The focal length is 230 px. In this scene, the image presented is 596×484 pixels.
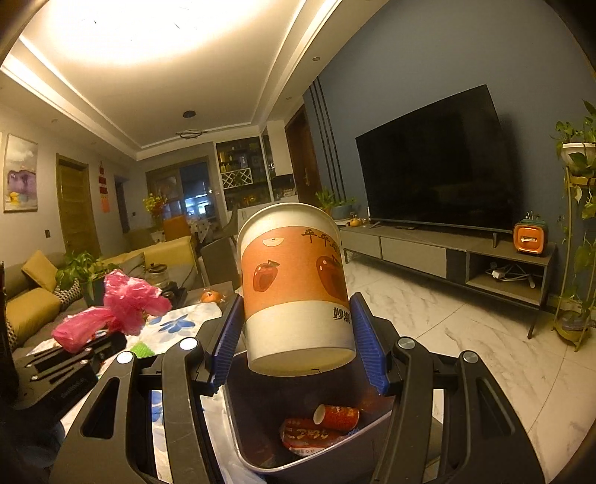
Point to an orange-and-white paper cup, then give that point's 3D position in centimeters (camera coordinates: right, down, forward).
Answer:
[294,282], at (-0.1, 1.7, 10.2)

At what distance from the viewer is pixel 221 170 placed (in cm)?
466.0

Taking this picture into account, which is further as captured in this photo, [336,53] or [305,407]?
[336,53]

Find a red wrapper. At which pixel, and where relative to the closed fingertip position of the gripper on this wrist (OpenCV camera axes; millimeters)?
[310,436], offset (27, 344, 212)

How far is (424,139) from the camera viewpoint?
129.9 centimetres

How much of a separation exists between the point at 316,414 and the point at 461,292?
132.9 centimetres

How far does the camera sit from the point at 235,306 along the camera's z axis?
0.341 ft

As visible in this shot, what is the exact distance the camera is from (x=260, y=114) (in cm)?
397.5

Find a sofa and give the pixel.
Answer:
[30,301]

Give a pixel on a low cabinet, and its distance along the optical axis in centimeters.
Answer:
(446, 256), 111.9 centimeters

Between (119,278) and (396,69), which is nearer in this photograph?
(119,278)

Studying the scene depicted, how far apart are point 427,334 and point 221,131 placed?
200.03 inches

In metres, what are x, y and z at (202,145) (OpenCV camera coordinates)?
(-2.067, -2.187, 4.456)

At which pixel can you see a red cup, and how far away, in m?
[336,416], 0.358 m

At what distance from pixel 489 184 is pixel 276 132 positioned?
160.94 inches

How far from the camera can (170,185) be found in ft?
14.528

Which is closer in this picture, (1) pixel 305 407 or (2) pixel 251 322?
(2) pixel 251 322

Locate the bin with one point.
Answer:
(254,439)

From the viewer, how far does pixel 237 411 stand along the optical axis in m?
0.245

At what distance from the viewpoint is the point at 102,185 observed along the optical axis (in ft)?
9.438

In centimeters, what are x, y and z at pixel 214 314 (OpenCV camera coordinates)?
(-19.5, 16.7, 50.9)

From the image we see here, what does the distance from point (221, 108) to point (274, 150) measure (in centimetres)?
137.1

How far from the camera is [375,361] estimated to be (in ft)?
0.247
